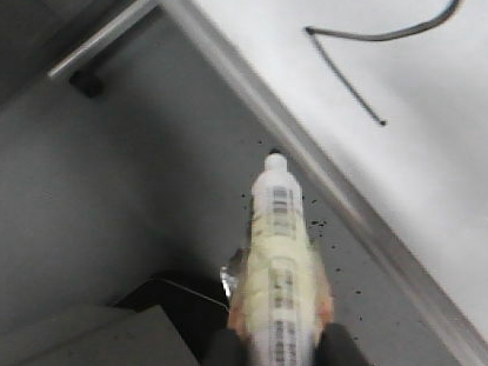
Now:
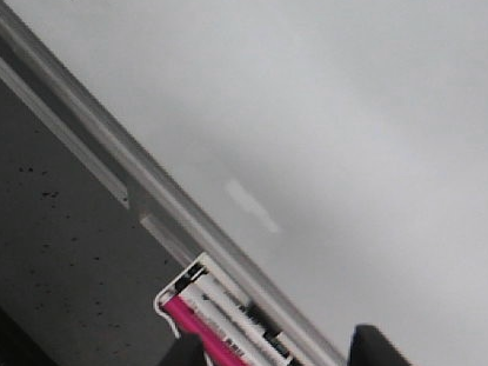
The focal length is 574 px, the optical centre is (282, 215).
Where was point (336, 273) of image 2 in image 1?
out of view
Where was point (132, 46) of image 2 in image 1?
[463, 199]
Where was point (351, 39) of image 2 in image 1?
out of view
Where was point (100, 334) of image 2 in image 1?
out of view
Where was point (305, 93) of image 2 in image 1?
out of view
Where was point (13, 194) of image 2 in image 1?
hidden
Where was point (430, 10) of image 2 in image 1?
out of view
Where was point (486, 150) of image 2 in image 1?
out of view
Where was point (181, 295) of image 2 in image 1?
out of view
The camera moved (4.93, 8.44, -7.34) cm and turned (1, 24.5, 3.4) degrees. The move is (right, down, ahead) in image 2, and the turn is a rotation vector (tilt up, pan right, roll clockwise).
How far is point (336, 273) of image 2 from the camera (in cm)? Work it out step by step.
Same point in image 1: out of view, so can't triangulate
Estimated depth ≈ 30.8 cm
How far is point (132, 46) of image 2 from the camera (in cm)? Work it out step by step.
Same point in image 1: (463, 199)
Lens distortion: small
Corrected for the turn = (463, 199) rotated by (-1, -24.5, -3.4) degrees = (211, 207)
Disparity in y = 207 - 46 = 161 px
Pixels from centre = 207 - 215 = -8 px
Depth = (focal length · move down - pixels from centre · move ahead) / disparity = (574 · 8.44 - (-8) · (-7.34)) / 161 = (4844.56 - 58.72) / 161 = 4785.84 / 161 = 29.7 cm
